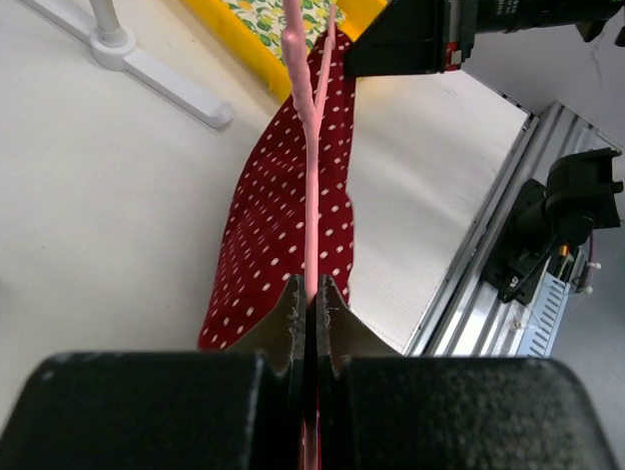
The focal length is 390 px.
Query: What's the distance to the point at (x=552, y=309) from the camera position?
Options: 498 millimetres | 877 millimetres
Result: 498 millimetres
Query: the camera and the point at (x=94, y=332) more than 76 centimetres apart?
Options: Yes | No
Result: No
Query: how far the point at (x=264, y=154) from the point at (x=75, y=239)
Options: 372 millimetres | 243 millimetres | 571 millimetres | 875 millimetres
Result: 243 millimetres
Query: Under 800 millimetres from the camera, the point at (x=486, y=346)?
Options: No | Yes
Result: Yes
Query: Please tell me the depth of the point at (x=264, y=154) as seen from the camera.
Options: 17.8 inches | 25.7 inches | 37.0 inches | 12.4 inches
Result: 12.4 inches
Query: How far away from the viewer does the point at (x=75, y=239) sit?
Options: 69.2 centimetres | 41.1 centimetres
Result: 41.1 centimetres
